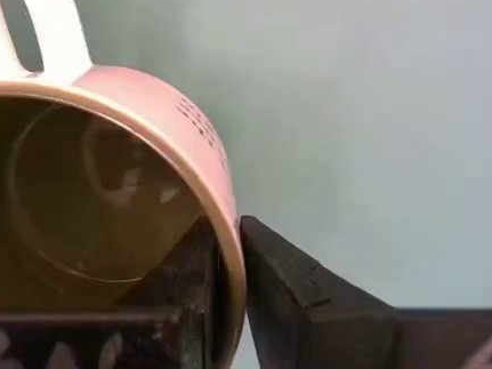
the mug near (24, 182) left-right relation to gripper	Left.
tool tip to the mug near (24, 182) along axis	3.1 cm.
